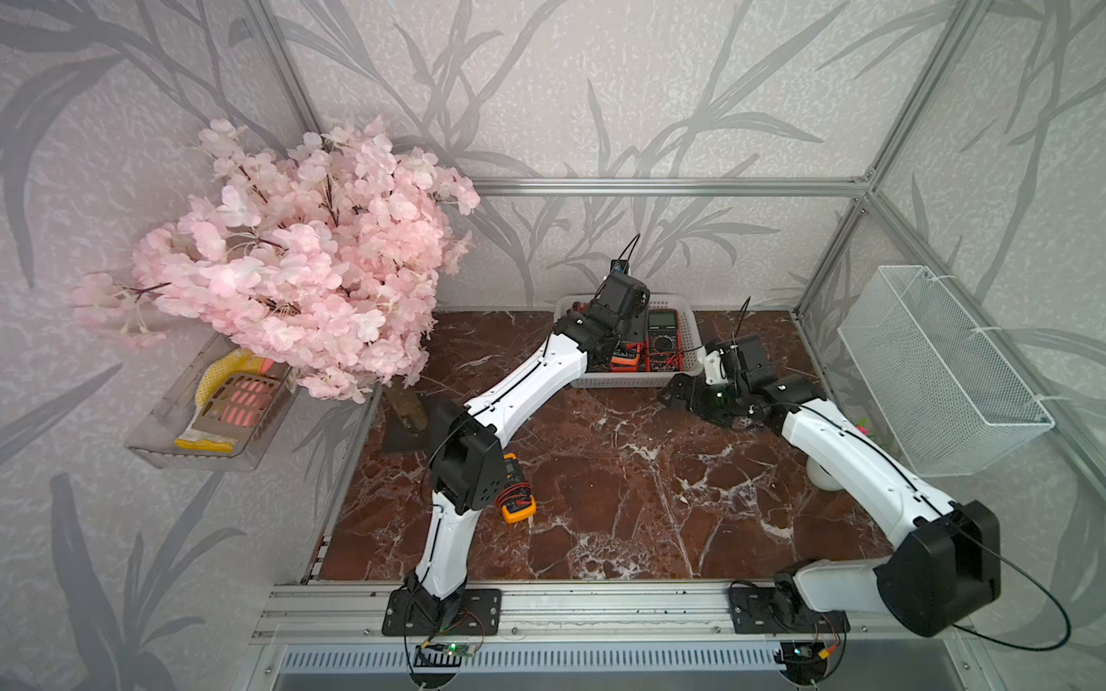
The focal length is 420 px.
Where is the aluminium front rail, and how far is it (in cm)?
(620, 609), 76.7 cm
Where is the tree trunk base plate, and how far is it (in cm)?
(411, 405), 90.6 cm
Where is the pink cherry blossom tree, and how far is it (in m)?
(326, 254), 0.466 m
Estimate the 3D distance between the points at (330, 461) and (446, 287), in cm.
53.0
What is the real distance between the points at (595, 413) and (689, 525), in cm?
31.5
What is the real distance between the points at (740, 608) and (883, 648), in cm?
24.3
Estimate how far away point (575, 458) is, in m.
0.947
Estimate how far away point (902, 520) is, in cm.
43.2
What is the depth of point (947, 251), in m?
0.791
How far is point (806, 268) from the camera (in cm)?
117.3
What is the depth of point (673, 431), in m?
0.988
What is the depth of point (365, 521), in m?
0.860
